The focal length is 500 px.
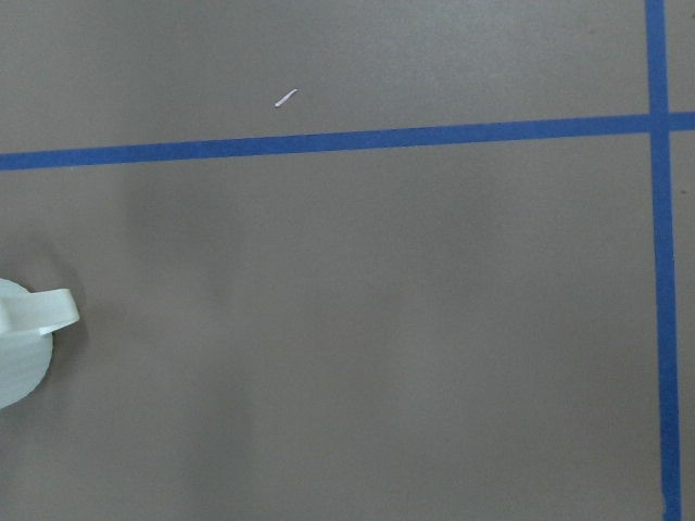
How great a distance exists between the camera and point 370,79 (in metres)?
0.281

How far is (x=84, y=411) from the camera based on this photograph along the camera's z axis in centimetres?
29.4

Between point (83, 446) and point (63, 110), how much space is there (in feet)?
0.650

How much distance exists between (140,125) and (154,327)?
0.117 metres

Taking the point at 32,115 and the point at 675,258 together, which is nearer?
the point at 675,258

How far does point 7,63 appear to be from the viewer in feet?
0.971

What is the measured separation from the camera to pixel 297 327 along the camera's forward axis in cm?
28.5

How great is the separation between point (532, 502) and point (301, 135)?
241 millimetres

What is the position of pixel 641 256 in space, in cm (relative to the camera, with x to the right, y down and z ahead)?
(15.8, -0.1, 27.0)

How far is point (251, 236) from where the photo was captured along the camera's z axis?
286 mm

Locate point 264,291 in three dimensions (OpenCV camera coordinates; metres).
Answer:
(-0.048, 0.019, 0.286)

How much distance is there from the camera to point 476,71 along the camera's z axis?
0.906ft

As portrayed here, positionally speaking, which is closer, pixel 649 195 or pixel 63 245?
pixel 649 195

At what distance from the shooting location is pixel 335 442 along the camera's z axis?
0.283 meters

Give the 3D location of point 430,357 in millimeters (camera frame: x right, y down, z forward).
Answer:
(45, 55, 279)

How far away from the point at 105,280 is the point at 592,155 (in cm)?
28.3

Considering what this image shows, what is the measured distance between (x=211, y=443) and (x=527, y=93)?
10.42 inches

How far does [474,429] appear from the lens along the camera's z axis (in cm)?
27.8

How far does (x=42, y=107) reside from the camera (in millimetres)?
295

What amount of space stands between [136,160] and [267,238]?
3.53 inches
